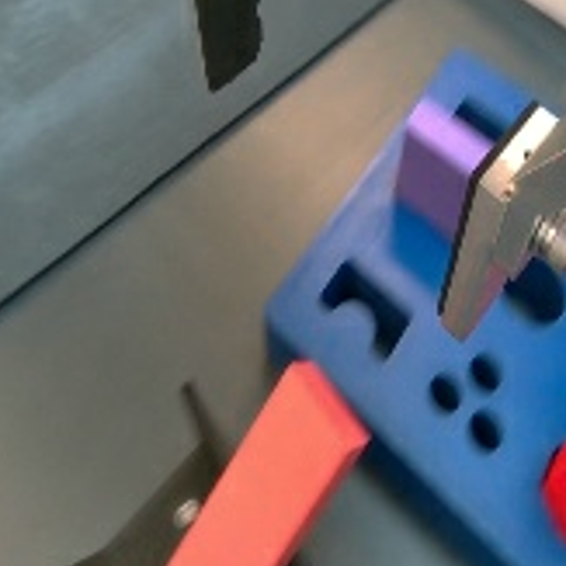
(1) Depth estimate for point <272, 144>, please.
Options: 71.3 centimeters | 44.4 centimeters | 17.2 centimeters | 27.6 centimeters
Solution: 44.4 centimeters
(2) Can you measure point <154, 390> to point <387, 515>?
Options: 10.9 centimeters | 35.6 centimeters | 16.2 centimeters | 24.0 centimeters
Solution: 16.2 centimeters
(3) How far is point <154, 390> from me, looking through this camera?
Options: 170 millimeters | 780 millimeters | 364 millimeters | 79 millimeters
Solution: 364 millimeters
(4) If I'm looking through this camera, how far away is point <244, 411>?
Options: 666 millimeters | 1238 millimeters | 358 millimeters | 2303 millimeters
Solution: 358 millimeters
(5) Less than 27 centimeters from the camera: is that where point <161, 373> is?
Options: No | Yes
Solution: No
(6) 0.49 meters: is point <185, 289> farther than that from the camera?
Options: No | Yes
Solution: No
